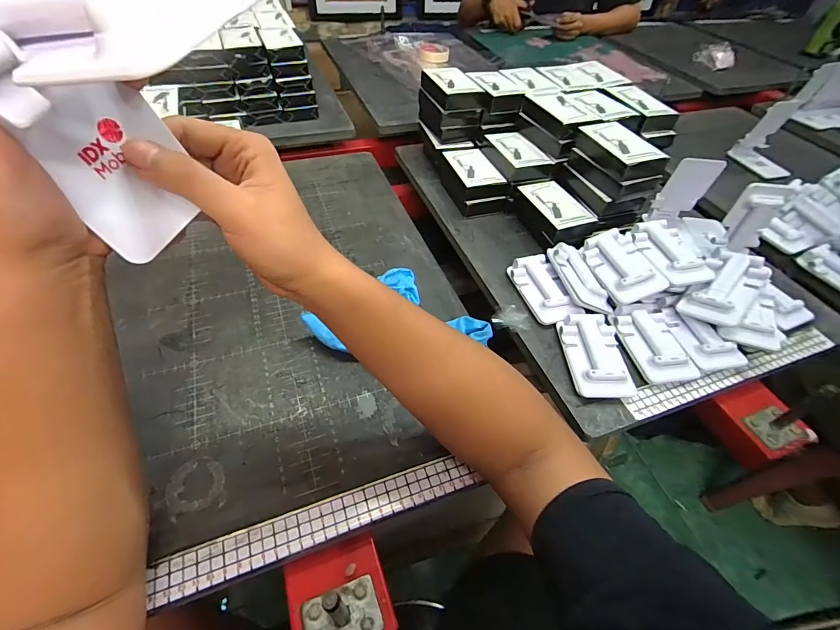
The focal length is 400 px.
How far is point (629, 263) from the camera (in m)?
0.506
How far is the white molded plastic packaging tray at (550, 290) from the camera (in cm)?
53.4
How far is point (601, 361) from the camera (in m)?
0.453
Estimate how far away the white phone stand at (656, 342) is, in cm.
47.7
